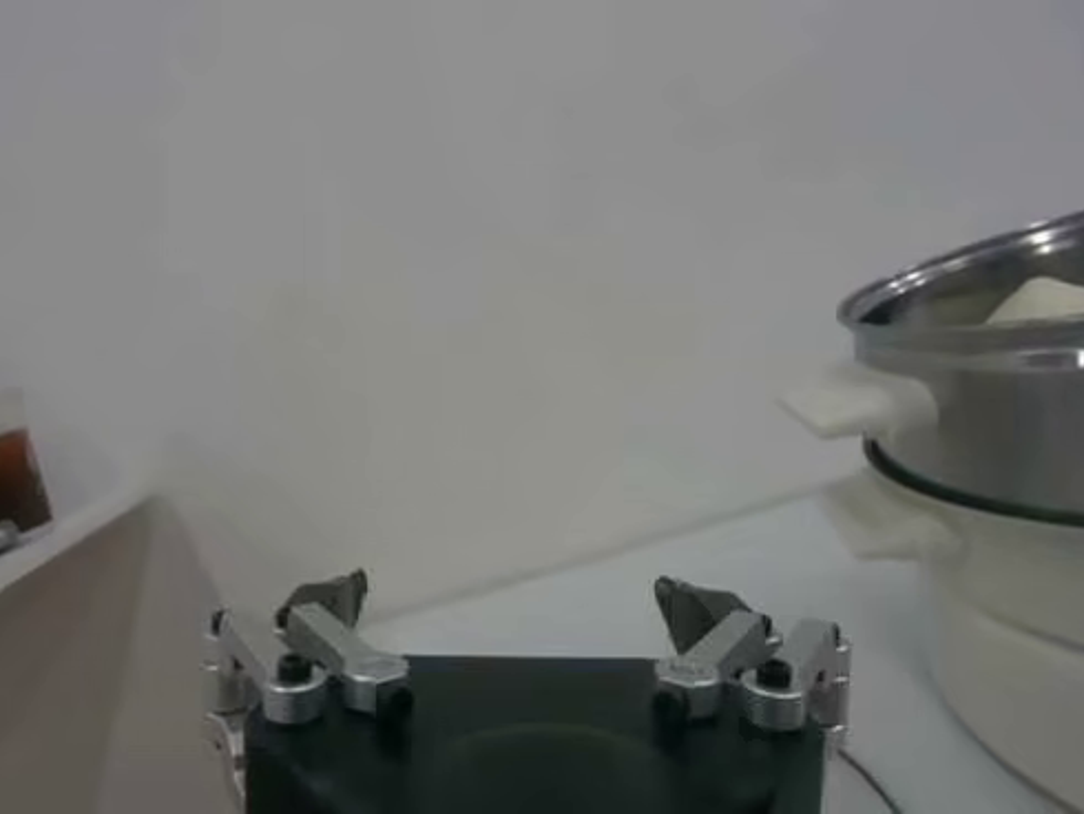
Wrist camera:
will need to grip the handle located at (888, 529), how wide is it
A. 3.2 cm
B. 1.5 cm
C. 0.7 cm
A
Estimate how far from the lens the handle located at (888, 529) is.
A. 53.7 cm
B. 18.1 cm
C. 31.2 cm
D. 92.5 cm
C
